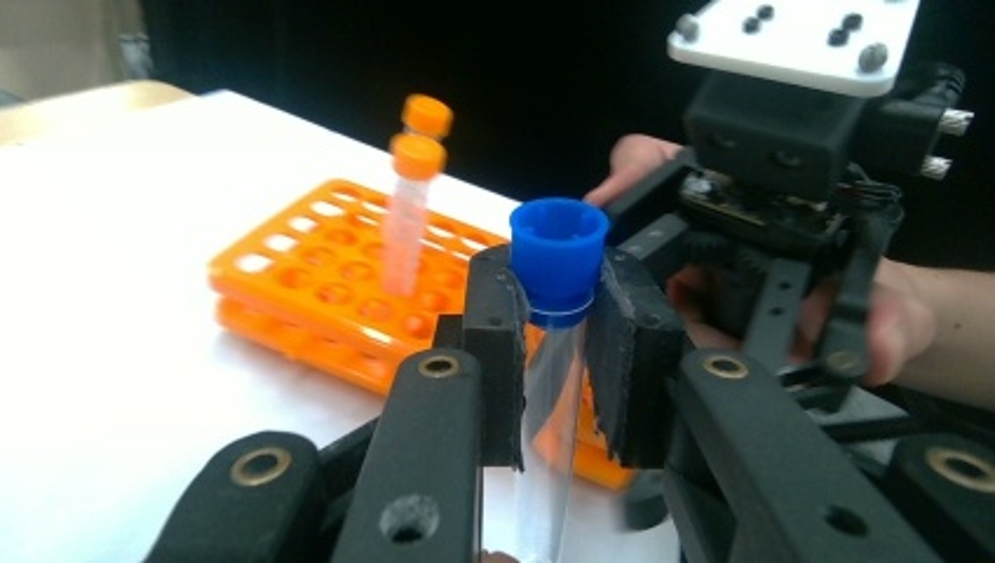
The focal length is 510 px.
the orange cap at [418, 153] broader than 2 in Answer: no
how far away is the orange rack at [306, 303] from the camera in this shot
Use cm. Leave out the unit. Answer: 24
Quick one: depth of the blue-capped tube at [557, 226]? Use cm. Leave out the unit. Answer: 11
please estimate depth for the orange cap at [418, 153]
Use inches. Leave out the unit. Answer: 8
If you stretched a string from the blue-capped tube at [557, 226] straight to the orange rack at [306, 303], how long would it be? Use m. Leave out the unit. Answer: 0.17
